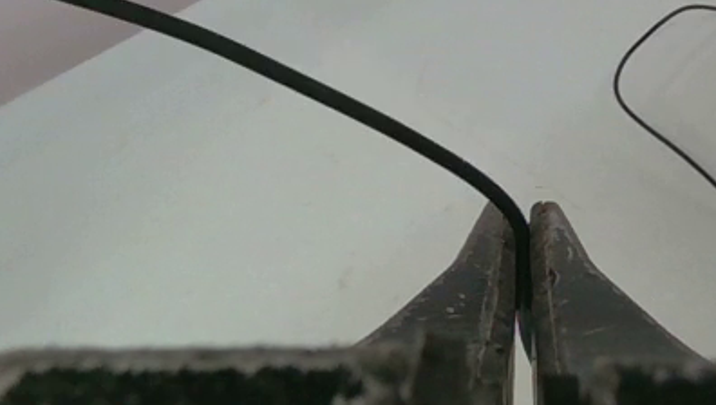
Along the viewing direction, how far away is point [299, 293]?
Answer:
~15.4 inches
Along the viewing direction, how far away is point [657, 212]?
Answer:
~13.5 inches
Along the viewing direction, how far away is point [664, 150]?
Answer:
~14.4 inches
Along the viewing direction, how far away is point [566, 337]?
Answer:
~3.2 inches
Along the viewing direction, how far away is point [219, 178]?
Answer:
~18.6 inches
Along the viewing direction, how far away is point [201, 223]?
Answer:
~17.8 inches
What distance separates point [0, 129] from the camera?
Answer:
~23.5 inches
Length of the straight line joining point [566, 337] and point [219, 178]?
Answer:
~15.9 inches
